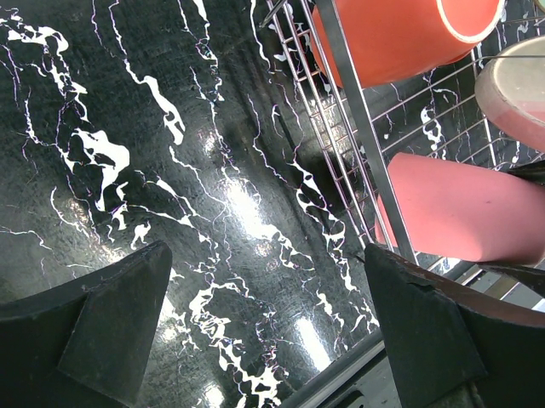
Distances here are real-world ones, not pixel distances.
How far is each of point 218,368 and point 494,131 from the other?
1.354ft

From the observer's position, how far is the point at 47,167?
222 millimetres

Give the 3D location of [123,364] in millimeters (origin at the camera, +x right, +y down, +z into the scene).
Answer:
(-46, 48, 101)

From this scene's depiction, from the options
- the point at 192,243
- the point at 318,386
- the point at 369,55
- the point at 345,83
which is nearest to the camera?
the point at 345,83

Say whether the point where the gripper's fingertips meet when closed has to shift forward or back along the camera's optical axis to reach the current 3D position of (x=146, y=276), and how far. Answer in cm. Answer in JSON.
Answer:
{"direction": "back", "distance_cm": 3.0}

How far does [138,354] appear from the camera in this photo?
4.44 inches

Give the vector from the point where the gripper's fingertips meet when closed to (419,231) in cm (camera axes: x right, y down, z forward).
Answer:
(10.3, -0.2, 8.1)

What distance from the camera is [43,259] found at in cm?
22.9

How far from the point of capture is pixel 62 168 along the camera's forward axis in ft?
0.74

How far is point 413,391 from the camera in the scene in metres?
0.10

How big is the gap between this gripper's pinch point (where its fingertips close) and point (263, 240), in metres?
0.15

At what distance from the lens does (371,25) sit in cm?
20.1

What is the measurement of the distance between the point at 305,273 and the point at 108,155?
200mm

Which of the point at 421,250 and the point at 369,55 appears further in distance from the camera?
the point at 421,250

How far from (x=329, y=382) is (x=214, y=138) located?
28.6 centimetres

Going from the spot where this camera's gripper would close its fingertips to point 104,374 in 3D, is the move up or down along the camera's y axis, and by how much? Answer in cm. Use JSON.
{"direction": "down", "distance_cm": 2.7}

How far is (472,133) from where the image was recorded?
386 millimetres

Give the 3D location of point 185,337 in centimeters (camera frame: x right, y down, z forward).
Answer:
(-7.6, 11.1, 28.3)

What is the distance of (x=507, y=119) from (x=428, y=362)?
0.858ft

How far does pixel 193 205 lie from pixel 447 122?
291 millimetres

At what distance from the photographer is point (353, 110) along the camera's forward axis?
0.620 feet

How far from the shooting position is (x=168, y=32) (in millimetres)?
238

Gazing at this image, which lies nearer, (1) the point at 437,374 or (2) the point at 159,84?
(1) the point at 437,374

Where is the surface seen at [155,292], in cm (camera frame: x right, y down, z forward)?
(-4.6, 3.3, 12.8)

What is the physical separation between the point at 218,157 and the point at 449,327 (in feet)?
0.72

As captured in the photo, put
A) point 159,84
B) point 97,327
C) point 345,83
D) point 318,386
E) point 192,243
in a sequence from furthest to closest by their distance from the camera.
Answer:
point 318,386, point 192,243, point 159,84, point 345,83, point 97,327
